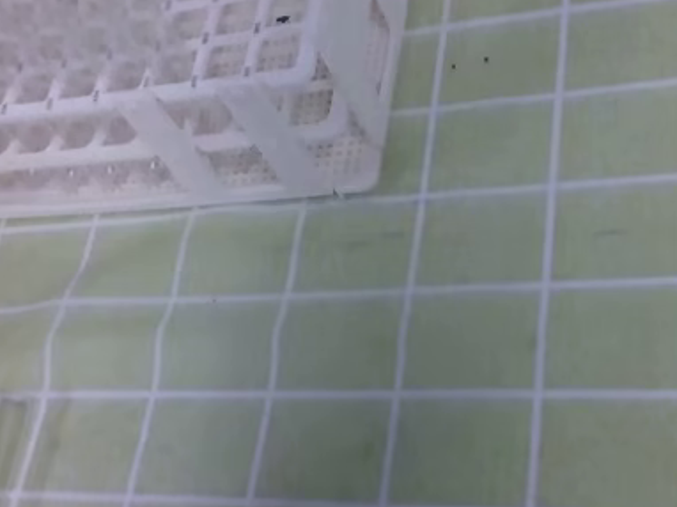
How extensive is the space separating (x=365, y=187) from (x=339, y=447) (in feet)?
0.333

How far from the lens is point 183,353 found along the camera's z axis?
39.5cm

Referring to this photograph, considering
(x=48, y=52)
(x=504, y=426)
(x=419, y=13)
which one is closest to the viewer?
(x=504, y=426)

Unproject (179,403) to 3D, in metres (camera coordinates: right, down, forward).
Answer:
(-0.057, 0.054, 0.385)

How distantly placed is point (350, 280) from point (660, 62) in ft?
0.438

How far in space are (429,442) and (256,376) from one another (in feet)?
0.232

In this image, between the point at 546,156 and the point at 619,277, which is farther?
the point at 546,156

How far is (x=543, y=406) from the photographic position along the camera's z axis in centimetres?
33.7

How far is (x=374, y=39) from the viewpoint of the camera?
1.332ft

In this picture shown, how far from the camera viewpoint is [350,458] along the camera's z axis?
0.351 meters

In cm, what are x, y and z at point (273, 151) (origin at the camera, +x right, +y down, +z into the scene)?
(-2.3, -3.6, 38.6)

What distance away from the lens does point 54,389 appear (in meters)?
0.408

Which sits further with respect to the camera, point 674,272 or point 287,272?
point 287,272

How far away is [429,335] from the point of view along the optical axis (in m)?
0.364

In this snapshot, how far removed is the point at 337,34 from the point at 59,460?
0.181 m

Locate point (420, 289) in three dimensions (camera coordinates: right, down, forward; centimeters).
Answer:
(2.9, 1.3, 37.5)

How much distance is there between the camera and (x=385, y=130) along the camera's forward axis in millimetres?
410

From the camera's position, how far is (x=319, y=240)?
40.1 cm

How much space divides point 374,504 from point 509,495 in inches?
1.71

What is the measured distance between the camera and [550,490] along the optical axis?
32.3cm

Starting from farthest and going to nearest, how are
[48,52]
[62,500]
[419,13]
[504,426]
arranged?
[419,13], [48,52], [62,500], [504,426]

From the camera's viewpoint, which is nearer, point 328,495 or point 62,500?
point 328,495

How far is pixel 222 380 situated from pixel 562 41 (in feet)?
0.582
